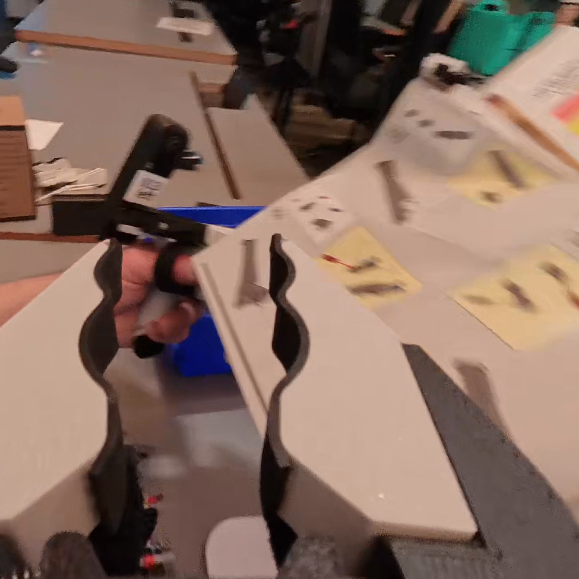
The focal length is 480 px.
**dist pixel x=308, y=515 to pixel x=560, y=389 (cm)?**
Looks like 16 cm.

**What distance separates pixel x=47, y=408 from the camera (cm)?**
Depth: 7 cm.

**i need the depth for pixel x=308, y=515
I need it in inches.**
Somewhere near 3 in.

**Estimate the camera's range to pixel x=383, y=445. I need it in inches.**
I'd estimate 3 in.

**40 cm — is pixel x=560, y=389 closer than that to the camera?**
yes

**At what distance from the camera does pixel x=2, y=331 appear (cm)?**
Looks like 9 cm.

